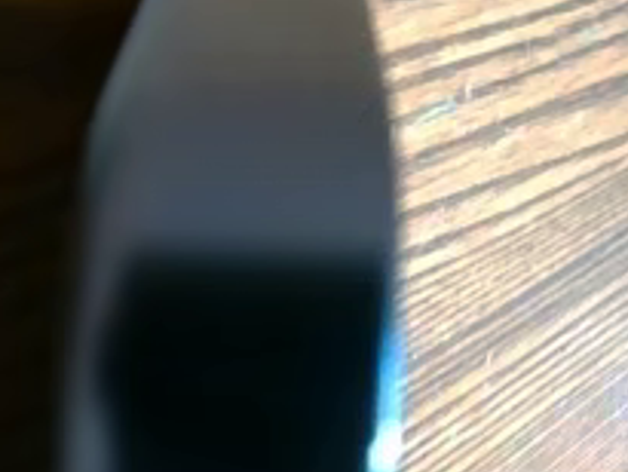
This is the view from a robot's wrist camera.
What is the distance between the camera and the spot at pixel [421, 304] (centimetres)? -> 14.6
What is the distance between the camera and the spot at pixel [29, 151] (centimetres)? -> 8.2
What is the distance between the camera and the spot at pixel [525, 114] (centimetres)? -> 14.8
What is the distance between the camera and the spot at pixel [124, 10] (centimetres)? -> 8.4
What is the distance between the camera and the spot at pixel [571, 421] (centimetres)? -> 22.3
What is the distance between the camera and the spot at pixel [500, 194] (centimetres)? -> 15.3
